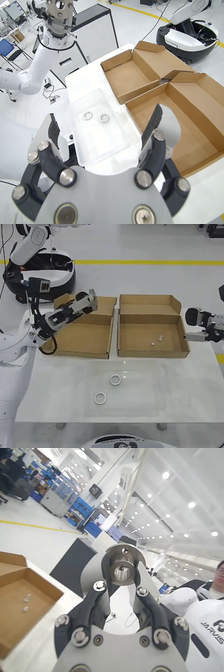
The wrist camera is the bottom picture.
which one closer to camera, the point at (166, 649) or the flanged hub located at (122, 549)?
the point at (166, 649)
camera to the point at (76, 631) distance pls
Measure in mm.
approximately 60 millimetres
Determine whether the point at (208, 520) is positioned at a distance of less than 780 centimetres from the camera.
yes
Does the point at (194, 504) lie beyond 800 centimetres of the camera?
no
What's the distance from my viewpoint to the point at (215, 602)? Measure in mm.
approximately 311 millimetres
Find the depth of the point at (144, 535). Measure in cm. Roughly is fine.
approximately 776 centimetres
